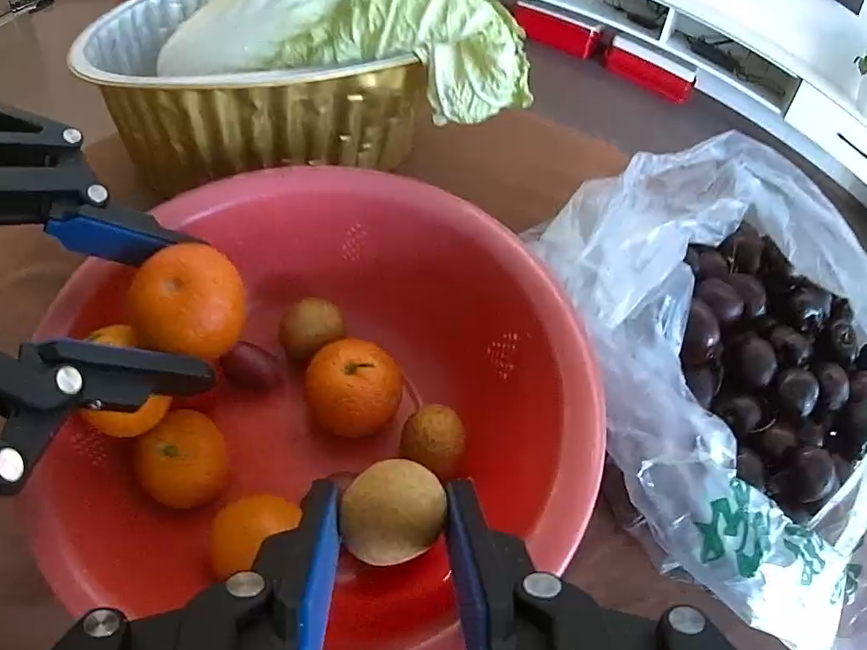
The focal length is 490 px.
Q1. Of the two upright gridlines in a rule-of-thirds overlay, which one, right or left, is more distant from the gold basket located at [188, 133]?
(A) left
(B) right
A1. B

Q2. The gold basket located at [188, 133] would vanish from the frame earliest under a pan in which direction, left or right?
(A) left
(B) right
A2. B

